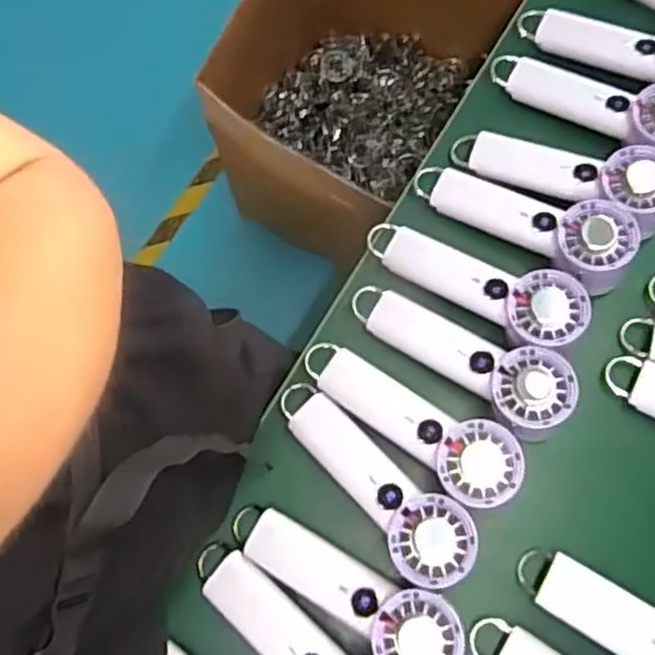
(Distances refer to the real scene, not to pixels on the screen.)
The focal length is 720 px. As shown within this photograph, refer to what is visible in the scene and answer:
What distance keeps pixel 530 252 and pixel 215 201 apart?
1.024 meters

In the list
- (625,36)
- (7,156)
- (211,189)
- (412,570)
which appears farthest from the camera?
(211,189)

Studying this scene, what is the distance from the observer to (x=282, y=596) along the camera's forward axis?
57.4 centimetres

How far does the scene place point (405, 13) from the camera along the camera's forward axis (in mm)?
1376

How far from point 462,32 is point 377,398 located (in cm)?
102.5

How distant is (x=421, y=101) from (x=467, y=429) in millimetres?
965

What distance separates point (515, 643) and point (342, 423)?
20.8cm

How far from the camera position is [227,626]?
577 mm

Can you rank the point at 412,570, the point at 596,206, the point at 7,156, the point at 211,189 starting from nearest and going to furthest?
the point at 7,156, the point at 412,570, the point at 596,206, the point at 211,189

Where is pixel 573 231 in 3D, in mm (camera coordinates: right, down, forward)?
(206, -81, 601)

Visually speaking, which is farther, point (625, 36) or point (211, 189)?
point (211, 189)

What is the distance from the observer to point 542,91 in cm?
67.4

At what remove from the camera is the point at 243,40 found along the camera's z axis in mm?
1473

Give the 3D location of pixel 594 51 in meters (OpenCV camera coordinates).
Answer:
(0.258, -0.266, 0.678)

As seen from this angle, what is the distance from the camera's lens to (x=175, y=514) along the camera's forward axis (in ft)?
1.531

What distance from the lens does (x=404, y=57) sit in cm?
142.3

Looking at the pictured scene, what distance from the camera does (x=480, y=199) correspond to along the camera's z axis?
0.646 m

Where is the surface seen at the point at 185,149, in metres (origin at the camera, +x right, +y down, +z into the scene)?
(-0.530, -0.665, 2.646)

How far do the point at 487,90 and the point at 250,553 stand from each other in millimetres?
484

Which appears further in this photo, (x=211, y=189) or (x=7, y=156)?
(x=211, y=189)

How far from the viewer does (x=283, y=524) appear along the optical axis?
0.593 metres

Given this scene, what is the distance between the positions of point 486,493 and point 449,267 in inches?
7.52

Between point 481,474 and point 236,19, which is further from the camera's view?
point 236,19
